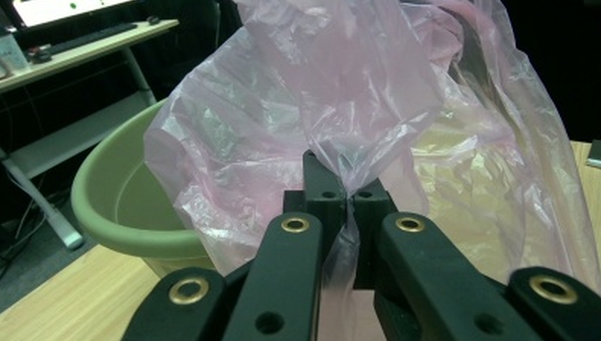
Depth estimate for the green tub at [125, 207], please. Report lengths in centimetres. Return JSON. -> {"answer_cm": 23.1}
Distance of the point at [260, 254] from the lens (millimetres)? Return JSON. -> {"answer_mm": 65}
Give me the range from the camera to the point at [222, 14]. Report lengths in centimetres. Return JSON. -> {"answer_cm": 175.7}
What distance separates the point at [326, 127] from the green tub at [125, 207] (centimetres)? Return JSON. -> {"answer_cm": 17.9}
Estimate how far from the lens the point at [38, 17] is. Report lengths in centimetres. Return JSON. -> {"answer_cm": 151.1}
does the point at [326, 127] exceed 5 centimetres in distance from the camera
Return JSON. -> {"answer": true}
